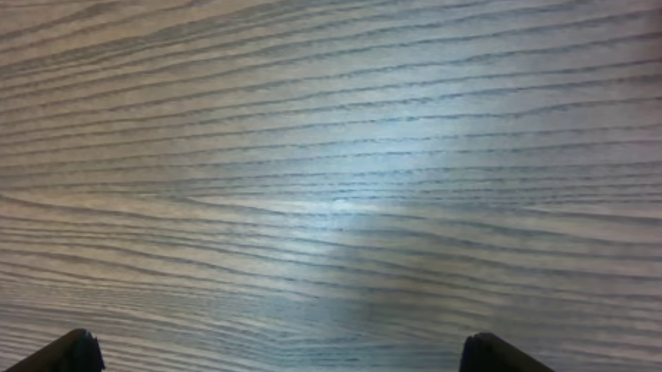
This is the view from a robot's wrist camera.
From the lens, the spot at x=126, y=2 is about 27.6 centimetres away.
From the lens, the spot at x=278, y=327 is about 26.0 centimetres away.
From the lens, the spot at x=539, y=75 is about 24.6 centimetres away.
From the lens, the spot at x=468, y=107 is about 25.0 centimetres away.
